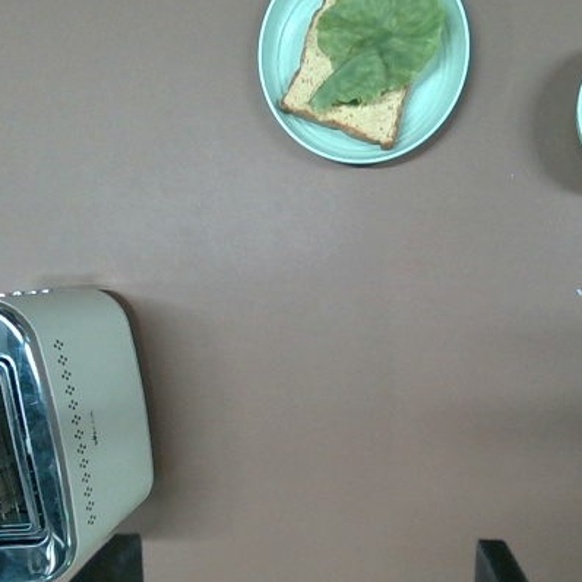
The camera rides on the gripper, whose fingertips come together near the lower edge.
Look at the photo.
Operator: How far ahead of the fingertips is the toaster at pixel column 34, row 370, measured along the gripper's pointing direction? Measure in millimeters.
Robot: 289
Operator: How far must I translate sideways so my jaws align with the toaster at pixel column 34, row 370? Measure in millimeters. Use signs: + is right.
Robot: -239
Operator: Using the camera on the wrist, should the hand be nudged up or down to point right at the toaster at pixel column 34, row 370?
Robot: up
